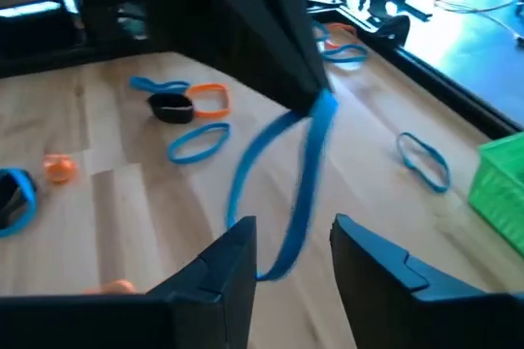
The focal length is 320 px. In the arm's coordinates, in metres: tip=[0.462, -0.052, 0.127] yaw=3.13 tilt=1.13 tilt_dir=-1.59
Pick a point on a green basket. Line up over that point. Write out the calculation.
Green basket: pixel (521, 185)
Spot straight below the gripper: (283, 343)
Gap right in the image ≈ 0.174 m
Gap up in the image ≈ 0.089 m
Image right, in the arm's axes = (cos(yaw), sin(yaw)) = (cos(3.13), sin(3.13)) = (-1.000, 0.012)
Image up, in the arm's axes = (-sin(yaw), cos(yaw)) = (-0.012, -1.000)
Move = gap right * image right + gap up * image up = 0.174 * (-1.000, 0.012) + 0.089 * (-0.012, -1.000) = (-0.175, -0.087) m
New position = tip + move = (0.462, -0.052) + (-0.175, -0.087) = (0.287, -0.139) m
Distance to move = sqrt((-0.175)^2 + (-0.087)^2) = 0.195 m
Already lined up (within 0.02 m)? 0.195 >= 0.02, so no
